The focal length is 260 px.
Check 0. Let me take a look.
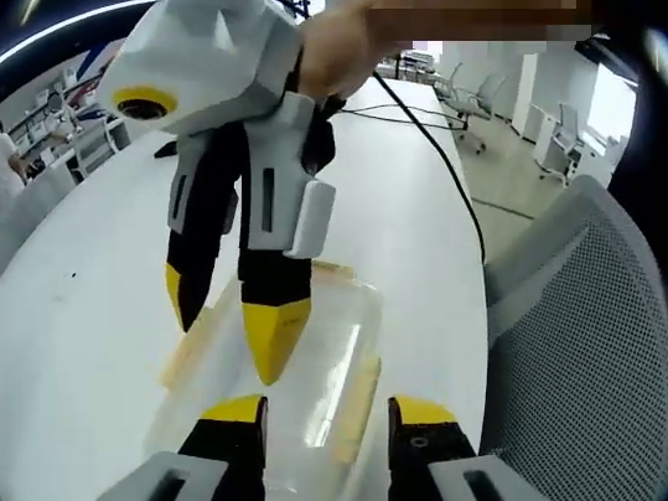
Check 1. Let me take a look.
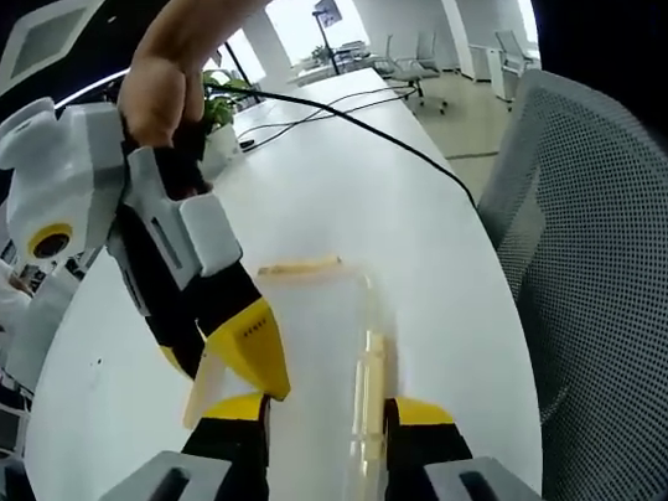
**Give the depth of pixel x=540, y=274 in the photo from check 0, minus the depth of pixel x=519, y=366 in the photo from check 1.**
2.6 inches.

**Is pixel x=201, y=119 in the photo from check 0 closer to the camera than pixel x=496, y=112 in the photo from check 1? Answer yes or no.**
Yes.

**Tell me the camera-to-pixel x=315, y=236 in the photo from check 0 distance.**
Around 4.1 inches.

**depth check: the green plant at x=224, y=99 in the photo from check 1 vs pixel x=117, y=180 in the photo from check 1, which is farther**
The green plant at x=224, y=99 in the photo from check 1.

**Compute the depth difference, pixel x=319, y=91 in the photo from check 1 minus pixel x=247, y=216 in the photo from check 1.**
Around 28.3 inches.

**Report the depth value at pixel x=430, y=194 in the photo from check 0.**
Around 15.3 inches.

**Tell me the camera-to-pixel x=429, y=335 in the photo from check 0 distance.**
Around 8.7 inches.

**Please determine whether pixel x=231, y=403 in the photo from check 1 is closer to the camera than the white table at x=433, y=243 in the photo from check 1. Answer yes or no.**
Yes.

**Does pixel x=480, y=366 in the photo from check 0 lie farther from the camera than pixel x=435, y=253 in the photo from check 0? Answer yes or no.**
No.

